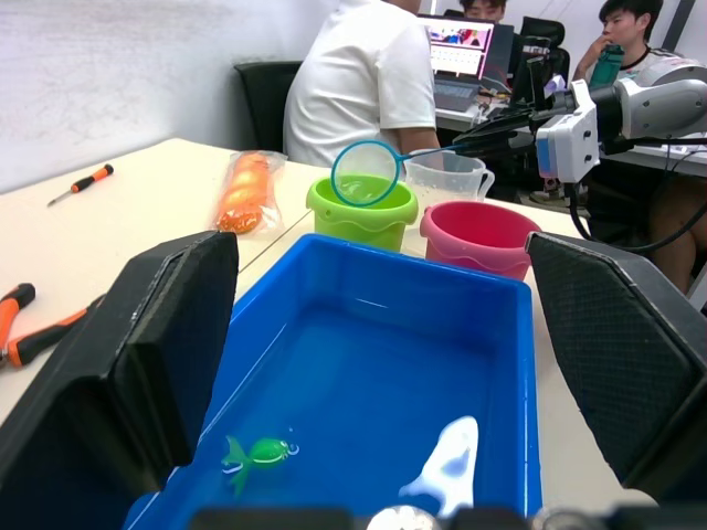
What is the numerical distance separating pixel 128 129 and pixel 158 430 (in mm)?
848

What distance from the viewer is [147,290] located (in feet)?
0.21

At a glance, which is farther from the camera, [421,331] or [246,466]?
[421,331]

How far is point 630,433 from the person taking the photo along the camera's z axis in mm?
66

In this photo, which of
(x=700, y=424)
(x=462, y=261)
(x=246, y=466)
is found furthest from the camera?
(x=462, y=261)

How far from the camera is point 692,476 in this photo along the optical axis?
0.06m

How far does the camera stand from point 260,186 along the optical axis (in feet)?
1.99

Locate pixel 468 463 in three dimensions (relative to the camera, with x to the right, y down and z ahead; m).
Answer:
(0.073, 0.123, 0.265)

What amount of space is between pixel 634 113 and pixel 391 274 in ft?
0.78

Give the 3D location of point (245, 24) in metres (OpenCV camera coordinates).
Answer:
(-0.232, -0.530, 0.962)

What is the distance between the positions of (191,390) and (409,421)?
24.7 cm

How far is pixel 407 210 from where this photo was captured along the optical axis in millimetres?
428

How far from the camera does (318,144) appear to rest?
39.03 inches

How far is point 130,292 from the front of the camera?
0.215 ft

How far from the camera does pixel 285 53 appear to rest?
3.641 feet

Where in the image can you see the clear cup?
(446,176)

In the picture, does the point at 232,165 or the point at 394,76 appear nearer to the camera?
the point at 232,165

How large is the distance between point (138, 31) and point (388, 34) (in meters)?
0.50
